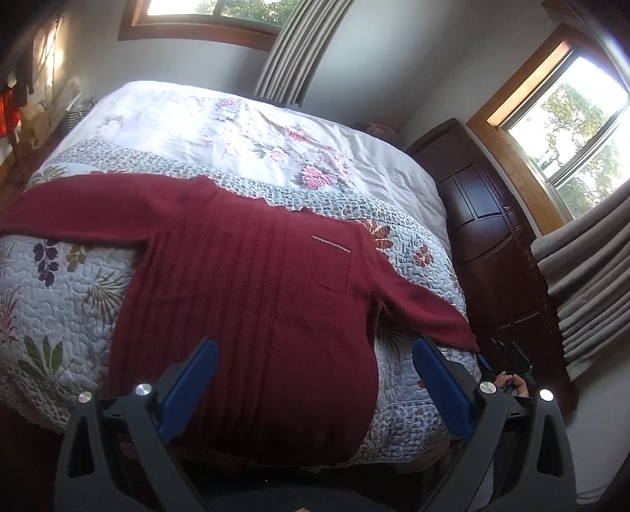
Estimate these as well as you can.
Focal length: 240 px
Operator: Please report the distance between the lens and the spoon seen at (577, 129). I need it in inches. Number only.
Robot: not in frame
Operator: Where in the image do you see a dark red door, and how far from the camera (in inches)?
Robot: not in frame
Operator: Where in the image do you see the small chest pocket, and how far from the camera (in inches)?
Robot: (331, 268), 17.7 inches
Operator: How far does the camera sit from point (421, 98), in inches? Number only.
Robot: 62.7
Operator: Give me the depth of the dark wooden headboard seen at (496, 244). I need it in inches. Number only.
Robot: 36.2
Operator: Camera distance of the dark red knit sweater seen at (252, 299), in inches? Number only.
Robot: 13.6
